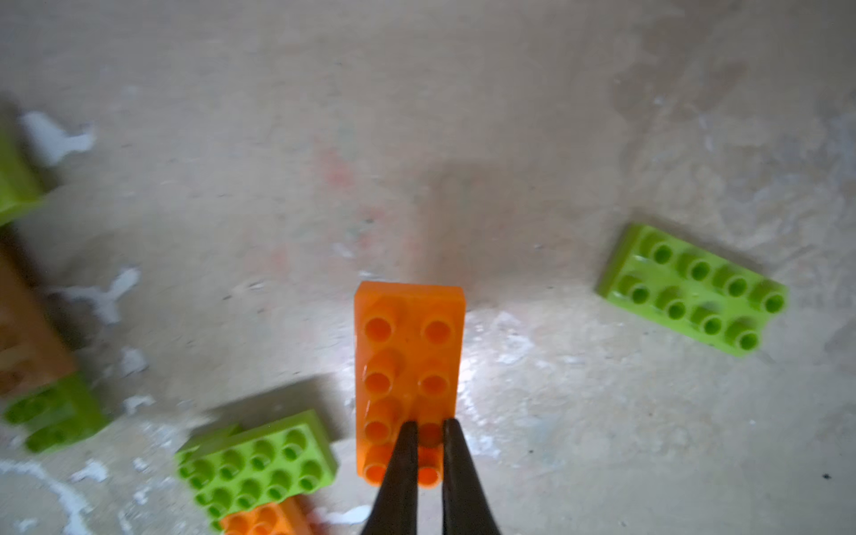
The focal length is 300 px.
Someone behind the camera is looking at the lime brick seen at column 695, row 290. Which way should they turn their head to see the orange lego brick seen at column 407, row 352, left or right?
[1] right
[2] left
2

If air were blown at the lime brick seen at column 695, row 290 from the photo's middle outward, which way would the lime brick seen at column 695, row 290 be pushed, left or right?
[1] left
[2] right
2

